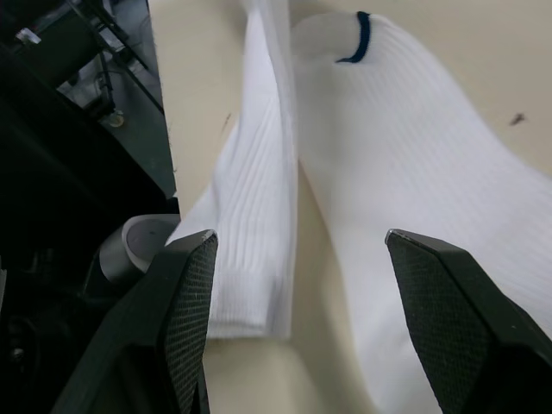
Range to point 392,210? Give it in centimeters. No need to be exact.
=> The depth is 14 cm.
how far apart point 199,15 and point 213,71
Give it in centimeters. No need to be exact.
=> roughly 9 cm
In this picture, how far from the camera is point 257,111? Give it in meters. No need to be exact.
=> 0.19 m or so.
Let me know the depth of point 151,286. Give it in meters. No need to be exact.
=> Approximately 0.07 m.
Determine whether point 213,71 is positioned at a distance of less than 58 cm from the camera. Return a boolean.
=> True
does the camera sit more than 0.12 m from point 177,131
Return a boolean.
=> True
